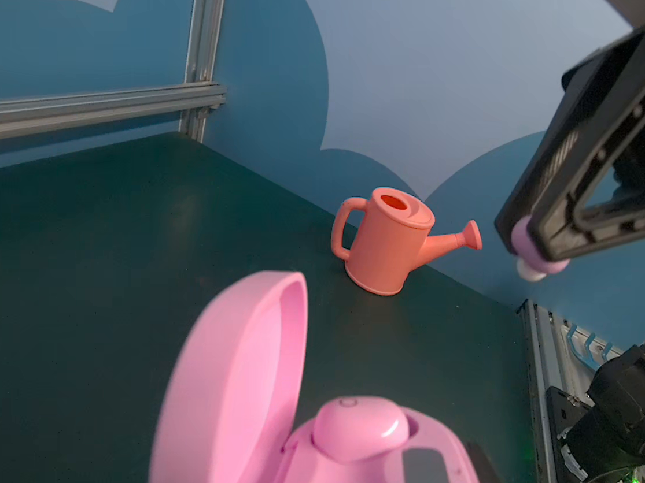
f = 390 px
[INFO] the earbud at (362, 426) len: 2.1cm.
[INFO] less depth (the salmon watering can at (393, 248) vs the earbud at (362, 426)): The earbud.
